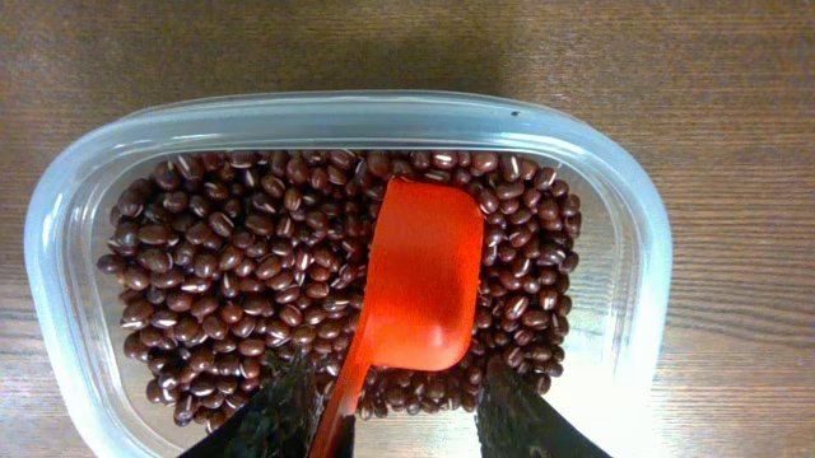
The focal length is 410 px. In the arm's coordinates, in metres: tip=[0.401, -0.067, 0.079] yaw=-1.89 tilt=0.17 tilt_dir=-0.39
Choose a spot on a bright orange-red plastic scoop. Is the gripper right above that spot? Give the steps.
Bright orange-red plastic scoop: at (414, 328)
Going straight down, the gripper lands at: (402, 358)
Gap right in the image ≈ 0.002 m
Gap up in the image ≈ 0.009 m
Image right, in the arm's axes = (cos(yaw), sin(yaw)) = (cos(-1.89), sin(-1.89)) = (-0.314, -0.949)
Image up, in the arm's axes = (-sin(yaw), cos(yaw)) = (0.949, -0.314)
Move = gap right * image right + gap up * image up = 0.002 * (-0.314, -0.949) + 0.009 * (0.949, -0.314) = (0.008, -0.005) m
New position = tip + move = (0.401, -0.067) + (0.008, -0.005) = (0.409, -0.072) m
Length of the move = sqrt(0.008^2 + (-0.005)^2) = 0.009 m
Lined up (within 0.02 m)? 0.009 < 0.02, so yes
